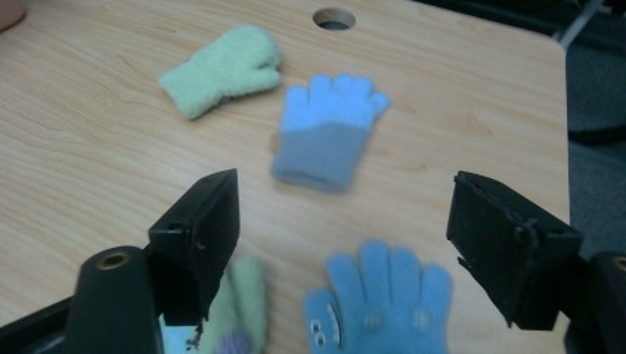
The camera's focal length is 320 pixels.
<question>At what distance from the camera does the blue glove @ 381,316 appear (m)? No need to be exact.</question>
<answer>approx. 0.18m</answer>
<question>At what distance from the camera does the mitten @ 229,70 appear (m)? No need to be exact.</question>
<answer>approx. 0.28m</answer>
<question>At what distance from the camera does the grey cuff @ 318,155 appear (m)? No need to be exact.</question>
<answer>approx. 0.23m</answer>
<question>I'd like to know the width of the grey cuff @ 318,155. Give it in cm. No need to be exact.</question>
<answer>approx. 6cm</answer>
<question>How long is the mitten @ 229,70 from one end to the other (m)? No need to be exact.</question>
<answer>approx. 0.10m</answer>
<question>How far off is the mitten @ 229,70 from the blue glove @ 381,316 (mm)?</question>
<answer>approx. 225mm</answer>
